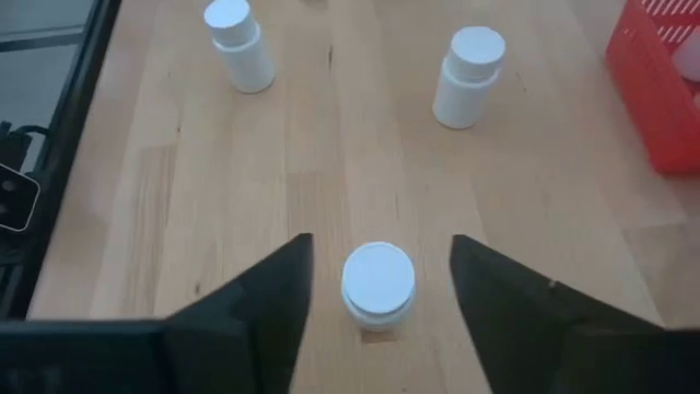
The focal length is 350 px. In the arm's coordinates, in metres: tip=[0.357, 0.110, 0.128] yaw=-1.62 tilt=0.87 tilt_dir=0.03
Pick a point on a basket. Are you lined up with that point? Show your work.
Basket: at (645, 26)
Where the gripper would land, going straight down: (385, 302)
Error right in the picture ≈ 0.208 m
Error up in the picture ≈ 0.204 m
Picture right, in the arm's axes = (cos(yaw), sin(yaw)) = (cos(-1.62), sin(-1.62)) = (-0.049, -0.999)
Picture up, in the arm's axes = (-sin(yaw), cos(yaw)) = (0.999, -0.049)
Move = error right × picture right + error up × picture up = 0.208 × (-0.049, -0.999) + 0.204 × (0.999, -0.049) = (0.194, -0.218) m
New position = tip + move = (0.357, 0.110) + (0.194, -0.218) = (0.551, -0.108) m
Length of the move = √(0.194² + (-0.218)²) = 0.292 m
Lined up (within 0.02 m)? 0.292 ≥ 0.02, so no
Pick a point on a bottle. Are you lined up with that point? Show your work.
Bottle: at (470, 70)
Where the gripper would land, going straight down: (385, 302)
Error right in the picture ≈ 0.066 m
Error up in the picture ≈ 0.151 m
Picture right, in the arm's axes = (cos(yaw), sin(yaw)) = (cos(-1.62), sin(-1.62)) = (-0.049, -0.999)
Picture up, in the arm's axes = (-sin(yaw), cos(yaw)) = (0.999, -0.049)
Move = error right × picture right + error up × picture up = 0.066 × (-0.049, -0.999) + 0.151 × (0.999, -0.049) = (0.148, -0.073) m
New position = tip + move = (0.357, 0.110) + (0.148, -0.073) = (0.505, 0.037) m
Length of the move = √(0.148² + (-0.073)²) = 0.165 m
Lined up (within 0.02 m)? 0.165 ≥ 0.02, so no
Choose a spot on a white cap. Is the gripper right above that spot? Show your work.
White cap: at (230, 18)
Where the gripper would land, going straight down: (385, 302)
Error right in the picture ≈ -0.107 m
Error up in the picture ≈ 0.212 m
Picture right, in the arm's axes = (cos(yaw), sin(yaw)) = (cos(-1.62), sin(-1.62)) = (-0.049, -0.999)
Picture up, in the arm's axes = (-sin(yaw), cos(yaw)) = (0.999, -0.049)
Move = error right × picture right + error up × picture up = -0.107 × (-0.049, -0.999) + 0.212 × (0.999, -0.049) = (0.217, 0.097) m
New position = tip + move = (0.357, 0.110) + (0.217, 0.097) = (0.574, 0.207) m
Length of the move = √(0.217² + 0.097²) = 0.238 m
Lined up (within 0.02 m)? 0.238 ≥ 0.02, so no
